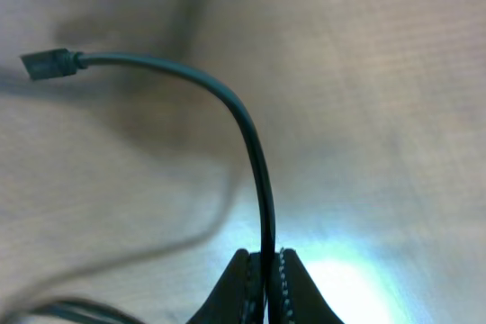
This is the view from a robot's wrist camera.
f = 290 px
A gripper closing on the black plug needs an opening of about 1.3cm.
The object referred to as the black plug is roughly 2.6cm long.
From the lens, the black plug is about 14.8cm away.
